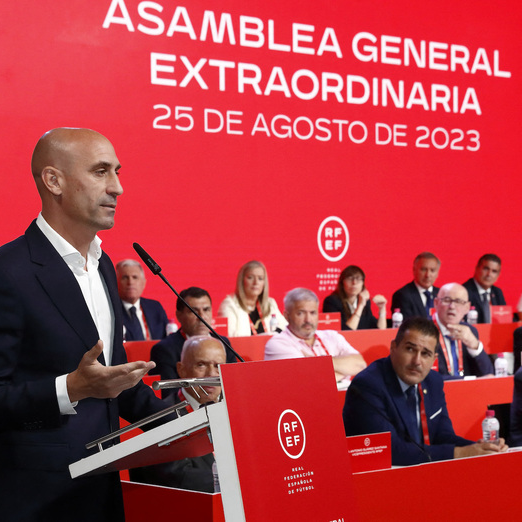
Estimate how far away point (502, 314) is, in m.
6.949
